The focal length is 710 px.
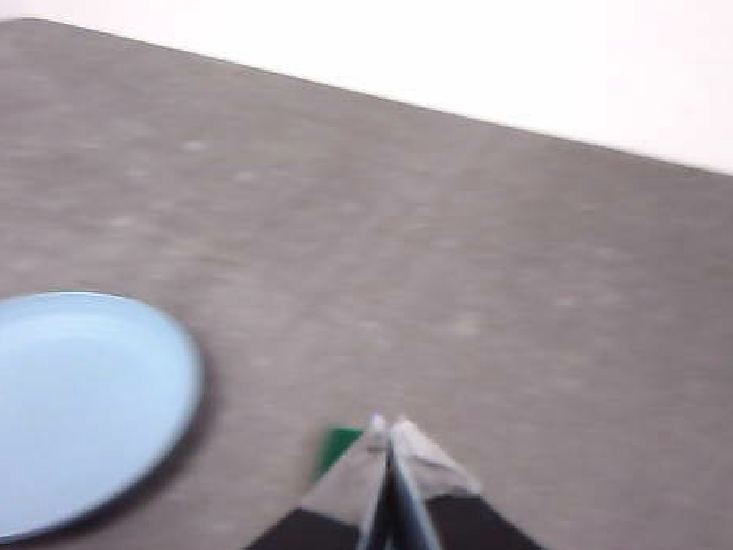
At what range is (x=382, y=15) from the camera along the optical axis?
2.648ft

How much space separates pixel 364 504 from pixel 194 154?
0.679m

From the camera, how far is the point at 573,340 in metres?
0.533

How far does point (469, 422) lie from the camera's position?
47.1cm

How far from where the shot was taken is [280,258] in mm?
607

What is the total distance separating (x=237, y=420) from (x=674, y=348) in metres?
0.323

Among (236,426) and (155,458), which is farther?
(236,426)

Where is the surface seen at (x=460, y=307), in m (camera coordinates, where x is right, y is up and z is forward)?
(0.074, -0.026, 0.562)

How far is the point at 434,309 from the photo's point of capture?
55.9 cm

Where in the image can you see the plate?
[26, 412]

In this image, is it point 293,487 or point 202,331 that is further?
point 202,331

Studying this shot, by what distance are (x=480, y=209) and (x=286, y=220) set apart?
18.0 cm

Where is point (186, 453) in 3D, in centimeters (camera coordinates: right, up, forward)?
(-11.2, -11.2, 44.9)

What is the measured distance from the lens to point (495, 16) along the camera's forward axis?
756 mm

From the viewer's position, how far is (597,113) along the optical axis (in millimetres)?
767

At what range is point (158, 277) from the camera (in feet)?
1.914

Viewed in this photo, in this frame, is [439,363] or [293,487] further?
[439,363]

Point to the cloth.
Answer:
[334,449]

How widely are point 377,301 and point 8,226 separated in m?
0.330
